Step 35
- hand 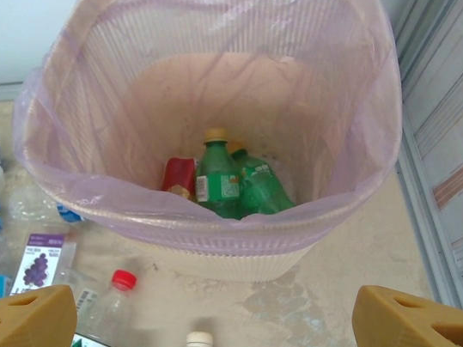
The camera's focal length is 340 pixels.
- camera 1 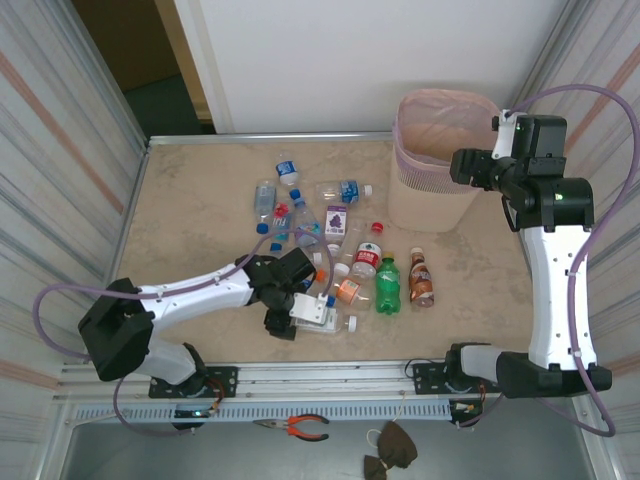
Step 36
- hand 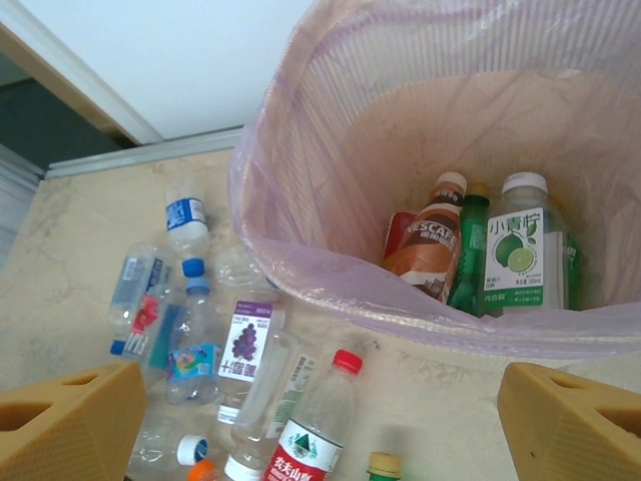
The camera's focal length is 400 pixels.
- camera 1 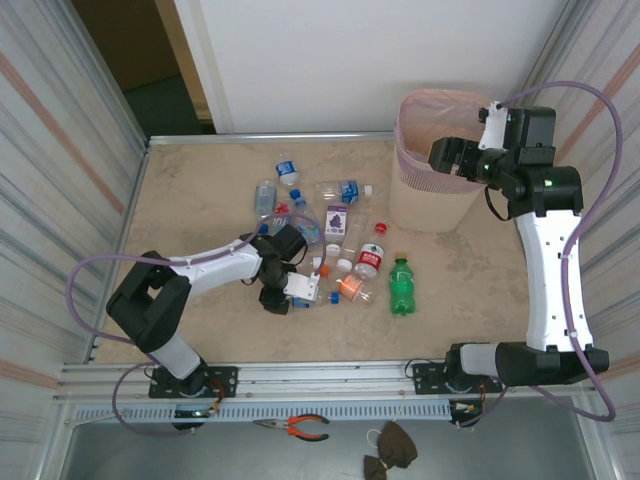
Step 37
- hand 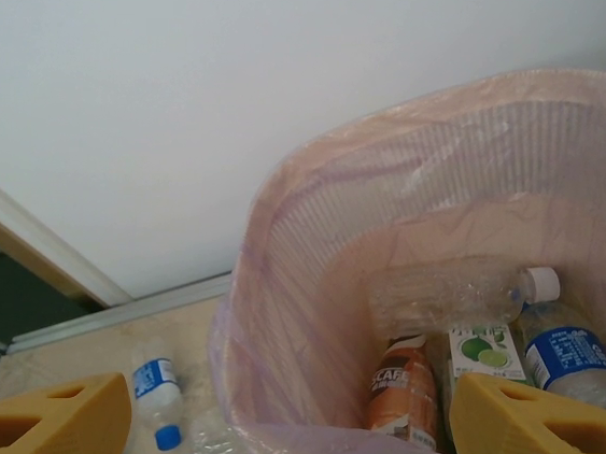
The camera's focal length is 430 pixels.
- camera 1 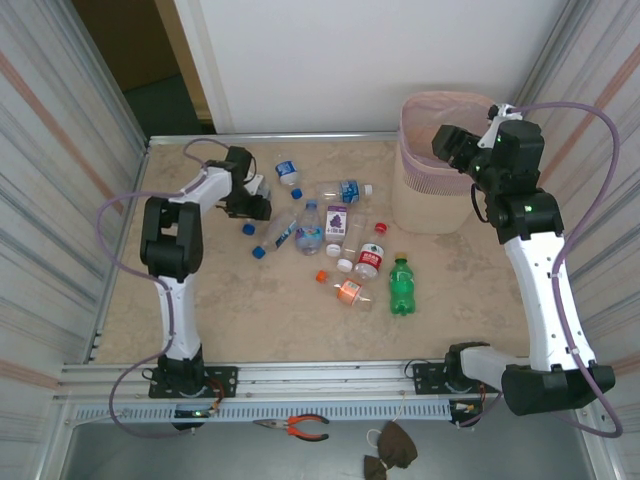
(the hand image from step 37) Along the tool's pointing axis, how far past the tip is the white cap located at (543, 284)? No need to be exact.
244 mm
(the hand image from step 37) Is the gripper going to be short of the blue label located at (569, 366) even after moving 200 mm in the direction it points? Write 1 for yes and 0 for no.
0
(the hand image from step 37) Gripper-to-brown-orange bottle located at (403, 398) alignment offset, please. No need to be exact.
Right: 92 mm; down: 200 mm
